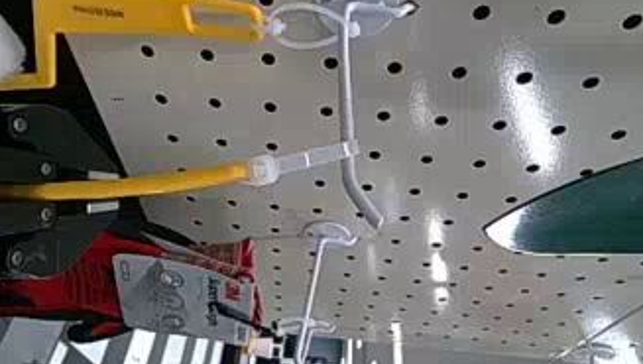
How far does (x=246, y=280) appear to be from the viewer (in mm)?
242

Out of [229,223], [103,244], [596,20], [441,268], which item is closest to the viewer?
[596,20]

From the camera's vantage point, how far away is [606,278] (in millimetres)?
332

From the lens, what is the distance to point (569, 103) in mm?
208

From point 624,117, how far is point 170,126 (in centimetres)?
23.0

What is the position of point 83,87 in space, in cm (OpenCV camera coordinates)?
(-13.4, -5.4, 23.1)

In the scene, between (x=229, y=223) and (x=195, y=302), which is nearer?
(x=195, y=302)

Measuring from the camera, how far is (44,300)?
0.880ft

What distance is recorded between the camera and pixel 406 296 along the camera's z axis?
0.385 metres

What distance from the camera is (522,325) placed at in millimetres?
418

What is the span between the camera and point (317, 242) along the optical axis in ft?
1.008

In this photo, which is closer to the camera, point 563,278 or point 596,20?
point 596,20

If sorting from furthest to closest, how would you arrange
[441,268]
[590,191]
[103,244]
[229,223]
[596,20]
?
[441,268] → [229,223] → [103,244] → [596,20] → [590,191]

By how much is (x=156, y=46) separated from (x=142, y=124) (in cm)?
5.7

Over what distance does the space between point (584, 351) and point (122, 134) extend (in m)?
0.490

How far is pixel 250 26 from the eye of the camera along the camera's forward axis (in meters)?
0.171

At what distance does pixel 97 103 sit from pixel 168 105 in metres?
0.041

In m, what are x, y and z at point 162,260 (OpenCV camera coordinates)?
(-0.093, 0.046, 0.242)

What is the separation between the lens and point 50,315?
11.14 inches

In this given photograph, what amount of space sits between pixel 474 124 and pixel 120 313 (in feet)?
0.819

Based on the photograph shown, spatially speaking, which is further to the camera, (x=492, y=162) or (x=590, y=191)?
(x=492, y=162)

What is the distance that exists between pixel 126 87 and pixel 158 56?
0.100 ft

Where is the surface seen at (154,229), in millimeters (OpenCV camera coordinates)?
(-109, 31, 268)
